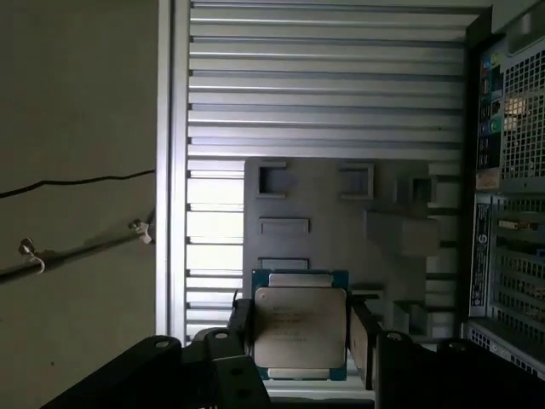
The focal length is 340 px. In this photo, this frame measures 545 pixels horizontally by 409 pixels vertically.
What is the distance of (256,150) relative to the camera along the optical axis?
39.9 centimetres

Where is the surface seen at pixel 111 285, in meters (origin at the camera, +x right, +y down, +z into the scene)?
(-0.596, 0.282, 1.236)

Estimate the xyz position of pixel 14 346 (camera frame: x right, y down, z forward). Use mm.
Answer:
(-972, 518, 1252)

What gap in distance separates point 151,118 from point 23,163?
492 millimetres

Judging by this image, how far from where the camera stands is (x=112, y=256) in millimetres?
1231

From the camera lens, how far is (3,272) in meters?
0.427

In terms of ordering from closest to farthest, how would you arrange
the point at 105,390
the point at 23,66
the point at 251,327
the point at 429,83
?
1. the point at 105,390
2. the point at 251,327
3. the point at 429,83
4. the point at 23,66

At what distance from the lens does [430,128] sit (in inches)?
15.69

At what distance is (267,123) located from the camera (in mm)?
401

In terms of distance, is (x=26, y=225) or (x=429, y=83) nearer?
(x=429, y=83)

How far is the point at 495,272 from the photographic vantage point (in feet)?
1.220

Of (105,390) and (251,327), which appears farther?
(251,327)

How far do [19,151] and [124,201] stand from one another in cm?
42.2

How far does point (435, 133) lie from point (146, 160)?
41.40 inches

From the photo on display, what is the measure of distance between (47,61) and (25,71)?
0.083 metres

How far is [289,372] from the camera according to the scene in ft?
0.517

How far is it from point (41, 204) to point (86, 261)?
263mm

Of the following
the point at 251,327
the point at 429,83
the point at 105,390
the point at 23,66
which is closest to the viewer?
the point at 105,390

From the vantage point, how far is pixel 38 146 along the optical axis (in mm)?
1209

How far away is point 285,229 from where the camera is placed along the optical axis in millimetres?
389

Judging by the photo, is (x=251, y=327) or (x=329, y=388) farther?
(x=329, y=388)

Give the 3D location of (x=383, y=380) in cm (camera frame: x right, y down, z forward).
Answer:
(3.1, 4.9, 9.5)

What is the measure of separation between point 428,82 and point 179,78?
29.5cm
